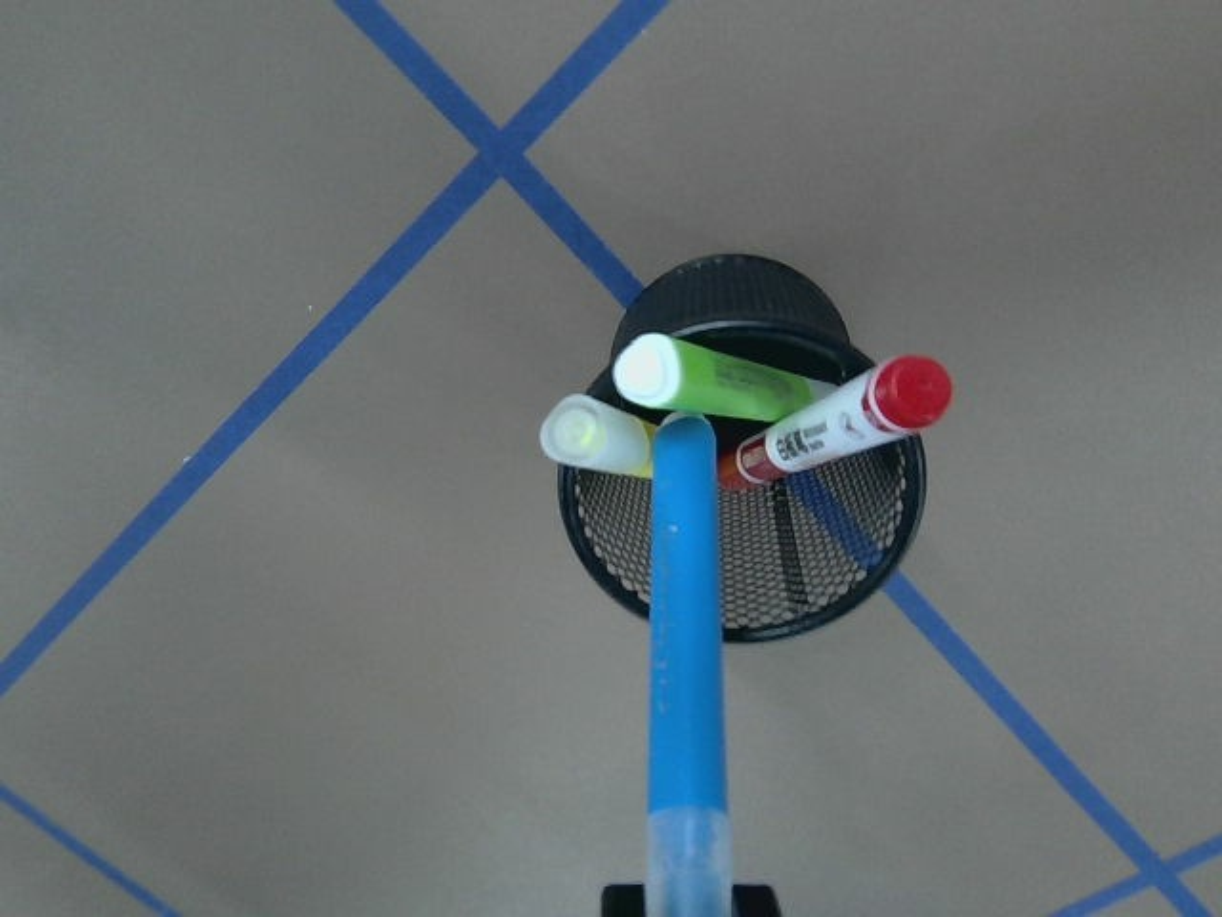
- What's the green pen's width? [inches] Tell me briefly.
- About 0.5 inches.
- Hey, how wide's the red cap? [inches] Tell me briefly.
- About 0.6 inches.
